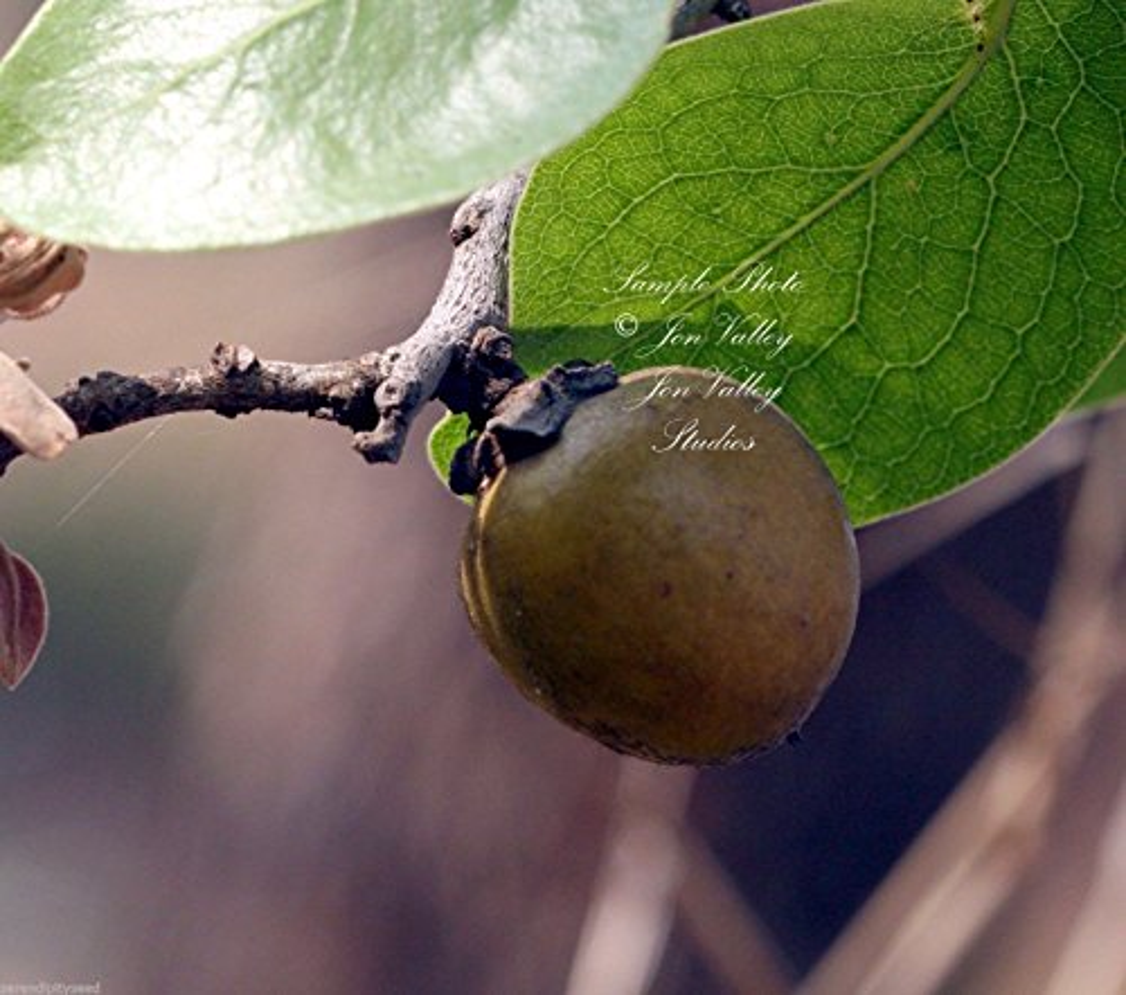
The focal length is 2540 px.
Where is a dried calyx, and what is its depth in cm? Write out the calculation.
Location: (512, 406)
Edge pixels: (451, 464), (609, 363)
Size in the image = sqrt((609 - 451)^2 + (464 - 363)^2) = 188 px
Physical size ≈ 1.1 cm
Depth = focal length * physical size / size in the image = 2540 * 1.1 / 188 = 14.9 cm
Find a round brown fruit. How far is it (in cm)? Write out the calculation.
Location: (669, 570)
Edge pixels: (498, 476), (836, 669)
Size in the image = sqrt((836 - 498)^2 + (669 - 476)^2) = 389 px
Physical size ≈ 2.2 cm
Depth = focal length * physical size / size in the image = 2540 * 2.2 / 389 = 14.4 cm
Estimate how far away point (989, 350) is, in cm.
16.5
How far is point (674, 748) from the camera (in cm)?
14.2
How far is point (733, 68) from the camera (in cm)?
16.0
